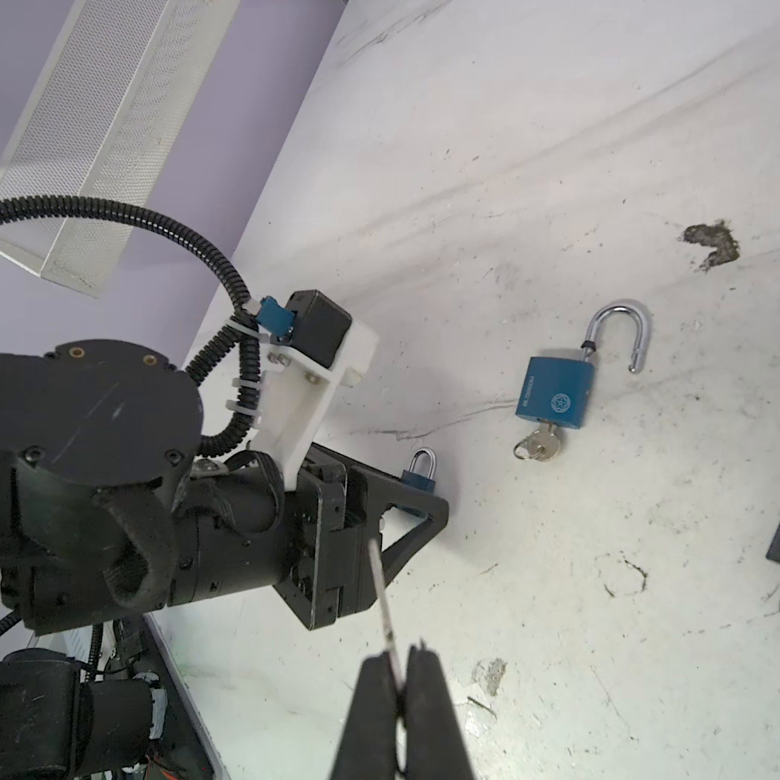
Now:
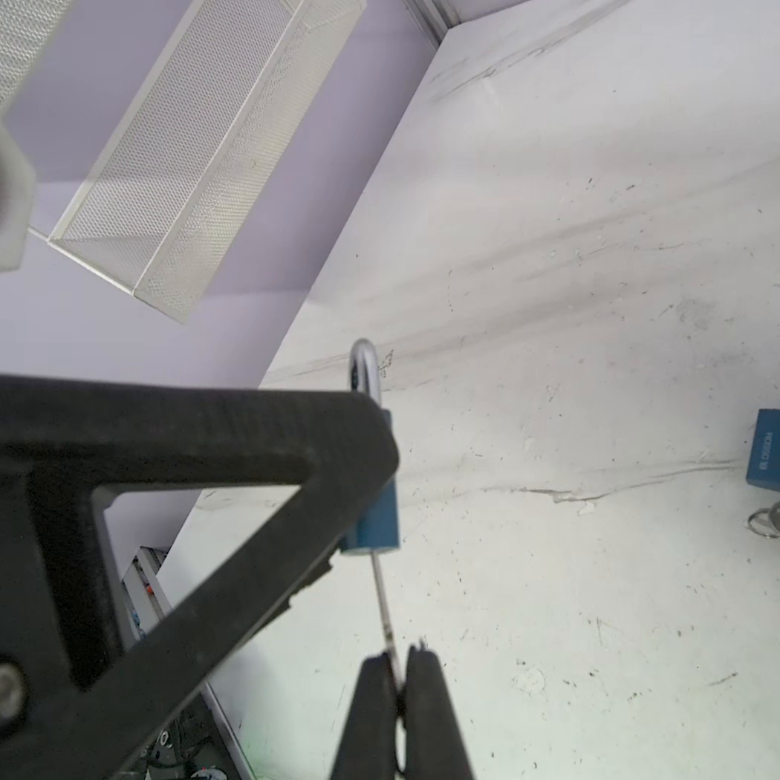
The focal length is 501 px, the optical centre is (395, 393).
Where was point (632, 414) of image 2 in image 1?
[455, 364]
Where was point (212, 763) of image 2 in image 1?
[148, 668]
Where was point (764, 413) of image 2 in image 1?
[532, 360]
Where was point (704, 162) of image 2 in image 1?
[529, 135]
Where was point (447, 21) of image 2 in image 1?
out of view
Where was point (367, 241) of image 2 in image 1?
[277, 208]
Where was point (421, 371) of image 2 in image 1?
hidden
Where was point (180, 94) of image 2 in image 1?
[80, 77]
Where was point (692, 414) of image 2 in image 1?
[495, 363]
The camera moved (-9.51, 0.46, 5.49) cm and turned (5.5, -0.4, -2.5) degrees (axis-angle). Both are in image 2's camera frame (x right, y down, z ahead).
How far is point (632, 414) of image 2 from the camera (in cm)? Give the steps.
Same point in image 1: (455, 364)
Lens distortion: small
Corrected for the turn = (455, 364) rotated by (-5.5, 0.4, 2.5) degrees = (459, 415)
Disparity in x = 459 - 632 = -173 px
Pixels from centre = 459 - 395 = 64 px
Depth = (focal length × move right - pixels from centre × move ahead) / disparity = (501 × (-9.51) - 64 × 5.49) / (-173) = (-4764.51 - 351.36) / (-173) = -5115.87 / (-173) = 29.6 cm
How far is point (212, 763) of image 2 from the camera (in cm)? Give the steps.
Same point in image 1: (148, 668)
Lens distortion: small, but non-square pixels can throw off triangulation
Depth ≈ 37.7 cm
